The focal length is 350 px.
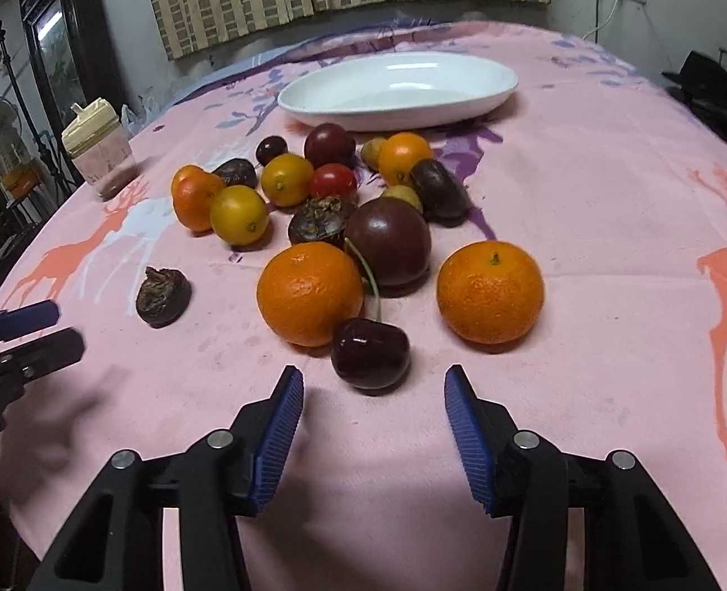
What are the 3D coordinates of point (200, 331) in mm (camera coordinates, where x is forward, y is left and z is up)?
(168, 86, -19)

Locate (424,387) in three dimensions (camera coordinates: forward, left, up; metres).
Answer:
(0.127, -0.023, -0.035)

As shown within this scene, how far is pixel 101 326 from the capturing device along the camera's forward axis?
187 millimetres

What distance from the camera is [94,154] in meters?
0.293

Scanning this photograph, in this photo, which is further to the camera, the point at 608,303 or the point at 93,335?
the point at 93,335

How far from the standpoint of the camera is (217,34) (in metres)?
0.931

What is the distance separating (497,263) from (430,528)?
0.095 m

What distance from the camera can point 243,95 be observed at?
0.486 m

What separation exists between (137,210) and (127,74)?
1.586 meters

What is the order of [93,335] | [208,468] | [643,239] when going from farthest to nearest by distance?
[93,335] → [643,239] → [208,468]

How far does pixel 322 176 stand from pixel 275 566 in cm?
20.2

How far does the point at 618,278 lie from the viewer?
13.7 centimetres

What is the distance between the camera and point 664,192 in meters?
0.168

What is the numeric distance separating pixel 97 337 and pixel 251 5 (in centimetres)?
118.5

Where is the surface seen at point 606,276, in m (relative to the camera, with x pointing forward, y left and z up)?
(0.140, -0.120, 0.009)

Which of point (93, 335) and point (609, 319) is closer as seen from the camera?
point (609, 319)

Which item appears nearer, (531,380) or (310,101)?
(531,380)

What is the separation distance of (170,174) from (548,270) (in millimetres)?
371

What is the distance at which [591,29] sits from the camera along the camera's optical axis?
0.704 metres

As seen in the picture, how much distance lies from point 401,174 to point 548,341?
12.8 centimetres

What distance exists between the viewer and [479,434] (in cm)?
7.6

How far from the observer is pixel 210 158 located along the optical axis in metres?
0.325

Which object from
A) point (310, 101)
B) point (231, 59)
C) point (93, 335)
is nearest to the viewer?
point (93, 335)
